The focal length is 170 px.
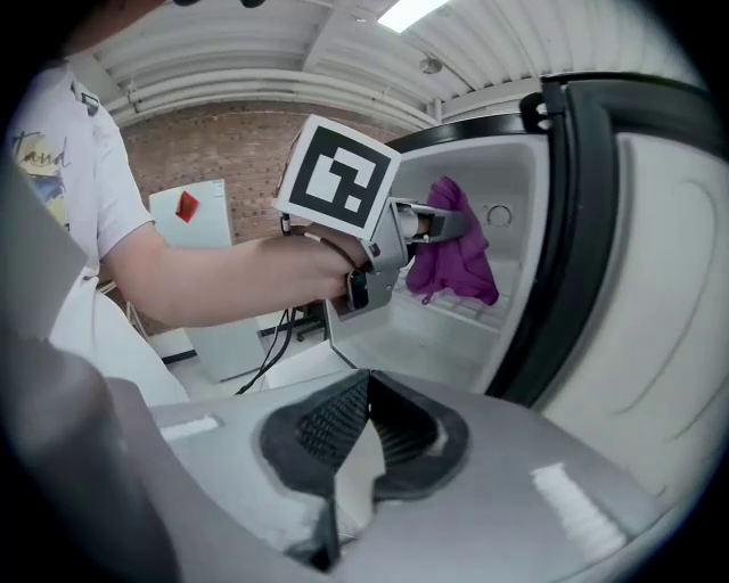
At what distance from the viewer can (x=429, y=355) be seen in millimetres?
405

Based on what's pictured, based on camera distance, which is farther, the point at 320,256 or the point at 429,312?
the point at 429,312

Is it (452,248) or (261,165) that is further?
(261,165)

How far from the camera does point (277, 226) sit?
4.727 feet

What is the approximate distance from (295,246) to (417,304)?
384 millimetres

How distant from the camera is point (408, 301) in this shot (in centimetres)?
47.9

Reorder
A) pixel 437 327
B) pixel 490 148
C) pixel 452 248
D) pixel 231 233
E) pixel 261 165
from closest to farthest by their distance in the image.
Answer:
pixel 490 148, pixel 452 248, pixel 437 327, pixel 231 233, pixel 261 165

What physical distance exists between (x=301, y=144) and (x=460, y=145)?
0.130 meters

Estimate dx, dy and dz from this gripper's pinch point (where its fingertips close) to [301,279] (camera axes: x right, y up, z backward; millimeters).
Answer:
(-53, 61, -39)

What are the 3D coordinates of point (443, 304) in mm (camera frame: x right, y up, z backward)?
(108, -24, -240)

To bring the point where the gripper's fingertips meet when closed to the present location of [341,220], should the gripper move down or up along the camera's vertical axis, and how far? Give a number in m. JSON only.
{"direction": "up", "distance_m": 0.097}

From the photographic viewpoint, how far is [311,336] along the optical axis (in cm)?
160.4

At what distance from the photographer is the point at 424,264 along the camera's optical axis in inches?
7.66

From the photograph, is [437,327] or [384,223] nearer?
[384,223]

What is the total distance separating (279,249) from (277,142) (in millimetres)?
1861

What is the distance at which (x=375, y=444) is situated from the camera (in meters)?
0.247

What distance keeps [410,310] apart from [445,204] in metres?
0.354

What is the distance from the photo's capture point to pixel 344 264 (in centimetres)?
14.9

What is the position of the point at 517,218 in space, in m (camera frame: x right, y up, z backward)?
(0.254, 0.120, -0.229)

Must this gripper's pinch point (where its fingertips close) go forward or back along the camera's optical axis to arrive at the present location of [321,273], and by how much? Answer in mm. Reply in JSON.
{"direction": "forward", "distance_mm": 44}

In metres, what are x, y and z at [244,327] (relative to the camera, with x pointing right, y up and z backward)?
(-0.854, -0.269, -1.012)

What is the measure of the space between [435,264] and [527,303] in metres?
0.106

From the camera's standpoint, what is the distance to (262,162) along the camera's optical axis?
119.4 centimetres

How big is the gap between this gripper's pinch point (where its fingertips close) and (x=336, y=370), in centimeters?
35.3

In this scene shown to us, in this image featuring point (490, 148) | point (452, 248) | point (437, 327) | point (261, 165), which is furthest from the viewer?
point (261, 165)

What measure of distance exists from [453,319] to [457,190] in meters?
0.305

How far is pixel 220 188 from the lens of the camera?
73.3 cm
